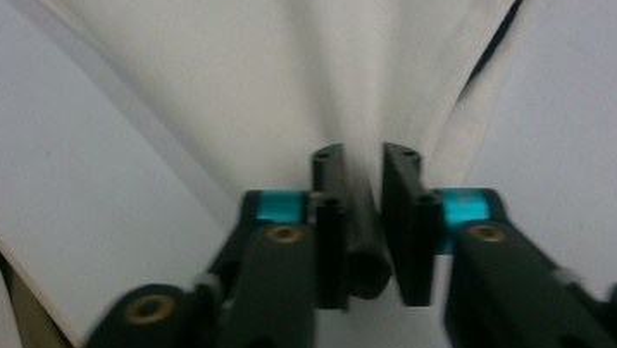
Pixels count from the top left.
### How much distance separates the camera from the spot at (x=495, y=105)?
12.6cm

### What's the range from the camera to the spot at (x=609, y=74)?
12.6cm

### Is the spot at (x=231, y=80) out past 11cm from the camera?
yes

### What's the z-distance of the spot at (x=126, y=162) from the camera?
13.2cm

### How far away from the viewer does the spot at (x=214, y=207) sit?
12.2cm

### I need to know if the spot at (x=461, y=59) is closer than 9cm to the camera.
no

